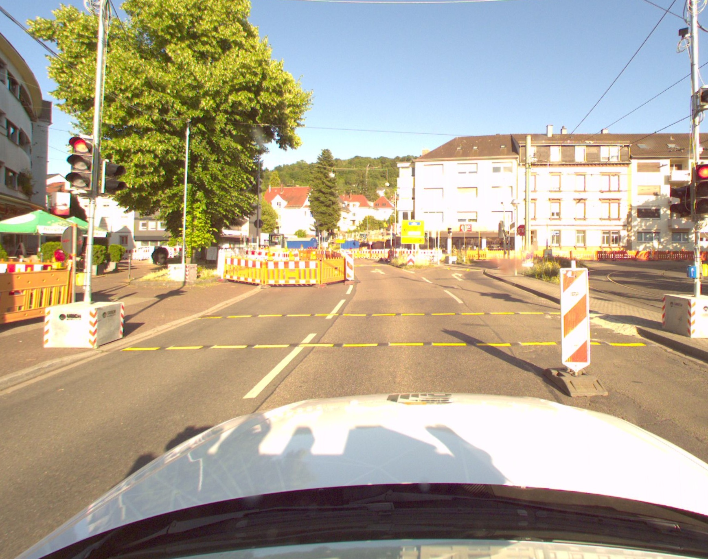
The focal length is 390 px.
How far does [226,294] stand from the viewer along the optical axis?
13.7 m

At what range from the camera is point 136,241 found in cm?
6672

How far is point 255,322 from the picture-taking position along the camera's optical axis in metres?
8.75

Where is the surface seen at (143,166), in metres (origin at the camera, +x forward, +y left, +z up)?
(15.37, 7.45, 4.12)

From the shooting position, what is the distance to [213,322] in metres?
8.96

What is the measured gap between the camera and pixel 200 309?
10760 mm

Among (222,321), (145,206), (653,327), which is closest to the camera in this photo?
(653,327)

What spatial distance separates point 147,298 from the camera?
12.6 meters

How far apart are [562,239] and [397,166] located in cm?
2241

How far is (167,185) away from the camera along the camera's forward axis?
1977 cm

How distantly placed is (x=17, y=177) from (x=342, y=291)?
24.1m

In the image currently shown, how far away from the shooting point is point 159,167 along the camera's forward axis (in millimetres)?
16124

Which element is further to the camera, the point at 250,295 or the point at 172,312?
the point at 250,295

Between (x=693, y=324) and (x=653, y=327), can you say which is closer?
(x=693, y=324)

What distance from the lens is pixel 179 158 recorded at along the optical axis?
53.6ft

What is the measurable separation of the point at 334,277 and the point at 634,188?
142 ft

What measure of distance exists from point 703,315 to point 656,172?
157 ft

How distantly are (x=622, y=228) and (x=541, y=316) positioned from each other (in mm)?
44171

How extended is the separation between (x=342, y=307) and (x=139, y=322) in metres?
4.26

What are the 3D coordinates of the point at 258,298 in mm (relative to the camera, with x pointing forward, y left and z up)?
(12967, 2837, -532)

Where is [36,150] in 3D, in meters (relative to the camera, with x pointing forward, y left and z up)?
(34.84, 24.74, 10.32)

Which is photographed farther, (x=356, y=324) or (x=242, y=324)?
(x=242, y=324)

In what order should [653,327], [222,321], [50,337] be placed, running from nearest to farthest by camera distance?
[653,327], [50,337], [222,321]
